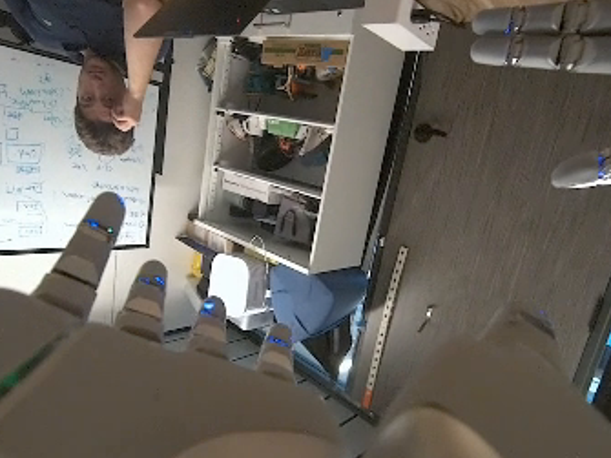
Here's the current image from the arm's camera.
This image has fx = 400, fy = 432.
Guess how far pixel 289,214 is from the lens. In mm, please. Its depth is about 2070 mm.
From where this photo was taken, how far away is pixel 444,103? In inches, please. Depth: 69.1 in.
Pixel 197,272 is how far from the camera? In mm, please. Roughly 2499 mm.
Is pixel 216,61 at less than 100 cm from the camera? no
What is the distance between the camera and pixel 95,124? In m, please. Close to 1.271 m.
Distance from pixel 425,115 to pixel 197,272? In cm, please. About 155.2 cm.
